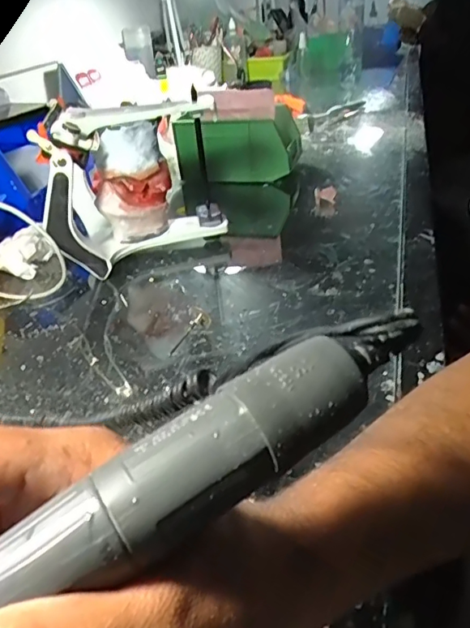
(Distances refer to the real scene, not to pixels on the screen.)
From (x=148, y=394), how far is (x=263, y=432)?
0.252 m

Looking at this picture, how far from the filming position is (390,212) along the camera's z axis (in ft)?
1.977

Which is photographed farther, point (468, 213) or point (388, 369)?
point (468, 213)

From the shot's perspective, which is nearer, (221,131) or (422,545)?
(422,545)

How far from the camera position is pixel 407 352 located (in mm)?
377

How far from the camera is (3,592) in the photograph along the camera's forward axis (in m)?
0.104

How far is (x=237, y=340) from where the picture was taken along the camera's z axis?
1.337 feet

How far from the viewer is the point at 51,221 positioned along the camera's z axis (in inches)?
17.66

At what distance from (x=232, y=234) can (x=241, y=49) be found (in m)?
0.924

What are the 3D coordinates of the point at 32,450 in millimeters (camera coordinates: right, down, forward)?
(-52, 35, 129)

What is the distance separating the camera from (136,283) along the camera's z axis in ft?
1.793

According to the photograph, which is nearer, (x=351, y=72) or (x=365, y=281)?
(x=365, y=281)

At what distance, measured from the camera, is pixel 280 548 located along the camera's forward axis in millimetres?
160

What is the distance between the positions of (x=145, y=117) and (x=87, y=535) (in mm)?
441

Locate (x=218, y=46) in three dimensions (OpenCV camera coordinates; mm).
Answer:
(-47, -759, 1429)

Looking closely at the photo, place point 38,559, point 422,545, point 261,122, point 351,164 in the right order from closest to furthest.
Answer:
point 38,559 < point 422,545 < point 261,122 < point 351,164

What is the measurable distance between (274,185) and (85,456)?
25.27 inches

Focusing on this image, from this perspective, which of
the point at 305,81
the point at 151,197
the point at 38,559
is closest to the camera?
the point at 38,559

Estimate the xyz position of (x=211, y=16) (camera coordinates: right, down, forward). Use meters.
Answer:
(-0.065, -0.832, 1.409)

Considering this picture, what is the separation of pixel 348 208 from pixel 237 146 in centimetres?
18.9

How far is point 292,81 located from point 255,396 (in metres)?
1.575

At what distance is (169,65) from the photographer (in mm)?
1312

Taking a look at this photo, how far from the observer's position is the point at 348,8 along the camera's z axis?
1.608m
